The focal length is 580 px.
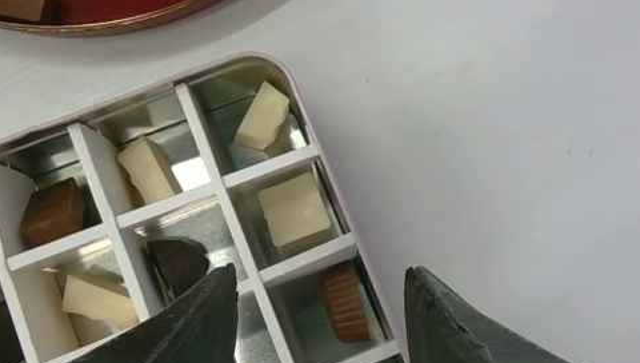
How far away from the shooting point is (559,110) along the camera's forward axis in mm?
299

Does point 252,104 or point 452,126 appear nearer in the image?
point 252,104

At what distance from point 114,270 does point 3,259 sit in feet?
0.15

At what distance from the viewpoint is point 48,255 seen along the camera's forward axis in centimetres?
22.6

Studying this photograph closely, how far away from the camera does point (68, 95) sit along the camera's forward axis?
0.961 ft

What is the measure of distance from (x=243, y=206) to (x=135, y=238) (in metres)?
0.05

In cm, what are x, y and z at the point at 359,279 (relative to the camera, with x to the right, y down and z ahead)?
(1.8, 4.4, 25.4)

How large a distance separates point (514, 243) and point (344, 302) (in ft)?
0.31

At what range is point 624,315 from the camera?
279 millimetres

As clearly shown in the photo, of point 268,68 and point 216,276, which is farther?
point 268,68

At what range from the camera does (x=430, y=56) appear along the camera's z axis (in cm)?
30.3

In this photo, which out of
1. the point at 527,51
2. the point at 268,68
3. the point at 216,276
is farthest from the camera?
the point at 527,51

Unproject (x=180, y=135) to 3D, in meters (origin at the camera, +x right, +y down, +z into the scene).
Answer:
(-0.067, -0.022, 0.281)

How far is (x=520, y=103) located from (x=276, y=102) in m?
0.13

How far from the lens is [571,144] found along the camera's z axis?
0.30 meters

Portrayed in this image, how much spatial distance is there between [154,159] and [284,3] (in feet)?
0.36

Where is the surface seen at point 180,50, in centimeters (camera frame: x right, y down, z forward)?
(-7.1, -6.7, 29.9)

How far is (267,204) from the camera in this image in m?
0.26

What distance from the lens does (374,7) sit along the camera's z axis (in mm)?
307

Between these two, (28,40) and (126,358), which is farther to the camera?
(28,40)

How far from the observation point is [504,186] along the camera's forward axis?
290mm

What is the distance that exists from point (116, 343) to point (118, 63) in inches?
9.12

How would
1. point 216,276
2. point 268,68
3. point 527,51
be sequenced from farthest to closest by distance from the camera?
1. point 527,51
2. point 268,68
3. point 216,276
